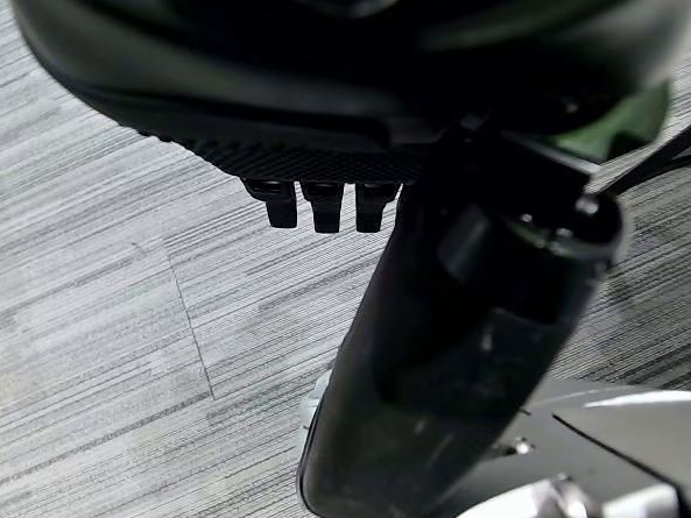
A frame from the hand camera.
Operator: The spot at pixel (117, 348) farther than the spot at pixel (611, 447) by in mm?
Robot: 529
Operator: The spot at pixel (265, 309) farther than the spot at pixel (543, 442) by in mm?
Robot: 520
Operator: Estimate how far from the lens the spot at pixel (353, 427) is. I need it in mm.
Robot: 74
